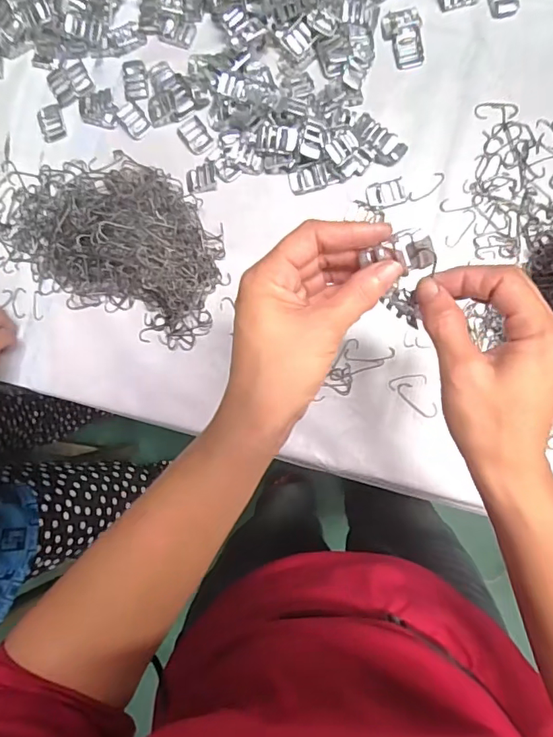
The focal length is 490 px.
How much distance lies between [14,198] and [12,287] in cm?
10.0

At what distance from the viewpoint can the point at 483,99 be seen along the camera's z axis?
1.632 feet

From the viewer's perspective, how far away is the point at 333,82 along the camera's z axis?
50.4 centimetres

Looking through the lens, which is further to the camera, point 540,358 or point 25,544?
point 25,544

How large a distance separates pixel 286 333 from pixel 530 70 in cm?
45.3

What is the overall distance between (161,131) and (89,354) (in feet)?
0.822

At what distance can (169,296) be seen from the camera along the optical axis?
48.8 centimetres

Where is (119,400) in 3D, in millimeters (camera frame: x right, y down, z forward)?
(-162, 33, 511)

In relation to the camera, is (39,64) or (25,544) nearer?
(39,64)

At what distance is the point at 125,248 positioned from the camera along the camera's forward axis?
471mm

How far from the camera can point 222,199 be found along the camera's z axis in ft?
1.683

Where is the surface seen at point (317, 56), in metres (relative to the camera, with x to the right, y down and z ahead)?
(0.043, -0.324, 0.511)

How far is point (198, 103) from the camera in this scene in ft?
1.715

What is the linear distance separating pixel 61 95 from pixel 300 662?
0.594 metres

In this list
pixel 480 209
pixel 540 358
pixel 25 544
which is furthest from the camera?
pixel 25 544

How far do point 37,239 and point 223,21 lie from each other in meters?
0.302

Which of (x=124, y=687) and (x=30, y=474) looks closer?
(x=124, y=687)

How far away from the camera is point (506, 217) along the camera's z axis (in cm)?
48.6

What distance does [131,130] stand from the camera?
0.531 meters

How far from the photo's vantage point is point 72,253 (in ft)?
1.635

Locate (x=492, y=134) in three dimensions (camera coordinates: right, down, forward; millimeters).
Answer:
(216, -234, 494)

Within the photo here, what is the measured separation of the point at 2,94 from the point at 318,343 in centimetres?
54.7

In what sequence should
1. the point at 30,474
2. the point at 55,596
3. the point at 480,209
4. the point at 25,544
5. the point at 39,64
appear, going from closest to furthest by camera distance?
the point at 55,596 < the point at 480,209 < the point at 39,64 < the point at 25,544 < the point at 30,474
